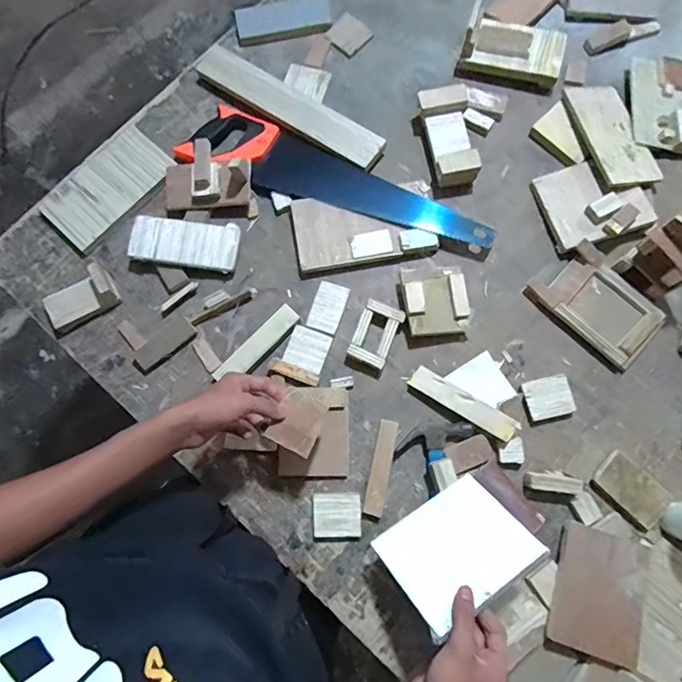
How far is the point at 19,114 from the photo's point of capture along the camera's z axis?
1.96m

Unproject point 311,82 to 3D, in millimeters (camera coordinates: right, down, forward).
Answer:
(-51, -451, 800)

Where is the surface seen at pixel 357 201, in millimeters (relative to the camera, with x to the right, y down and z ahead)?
(27, -228, 751)

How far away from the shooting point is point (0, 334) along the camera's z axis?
166.4 cm

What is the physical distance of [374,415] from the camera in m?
0.68

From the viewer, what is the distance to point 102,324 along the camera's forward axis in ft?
2.39

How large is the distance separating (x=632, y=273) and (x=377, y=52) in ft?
1.91

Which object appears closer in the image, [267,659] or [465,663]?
[267,659]

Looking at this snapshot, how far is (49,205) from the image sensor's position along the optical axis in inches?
30.42

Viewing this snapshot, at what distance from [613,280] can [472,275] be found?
0.21m

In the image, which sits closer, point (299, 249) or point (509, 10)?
point (299, 249)

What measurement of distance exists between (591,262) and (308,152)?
1.581 feet

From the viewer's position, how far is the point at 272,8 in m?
0.83

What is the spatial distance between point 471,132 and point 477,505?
1.945 ft

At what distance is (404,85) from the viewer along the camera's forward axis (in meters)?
0.82

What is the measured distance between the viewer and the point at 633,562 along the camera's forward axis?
1.909 feet

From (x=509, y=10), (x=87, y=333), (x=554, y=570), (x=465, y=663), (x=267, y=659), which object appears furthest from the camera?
(x=509, y=10)

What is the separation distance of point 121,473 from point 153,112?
0.66m

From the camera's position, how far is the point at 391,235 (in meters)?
0.72

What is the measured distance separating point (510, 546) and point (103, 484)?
0.45m

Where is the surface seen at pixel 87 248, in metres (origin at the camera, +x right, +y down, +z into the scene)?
(-0.413, -0.151, 0.750)

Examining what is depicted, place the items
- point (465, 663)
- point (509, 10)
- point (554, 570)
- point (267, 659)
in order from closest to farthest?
1. point (267, 659)
2. point (465, 663)
3. point (554, 570)
4. point (509, 10)

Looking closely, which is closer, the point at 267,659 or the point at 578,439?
the point at 267,659
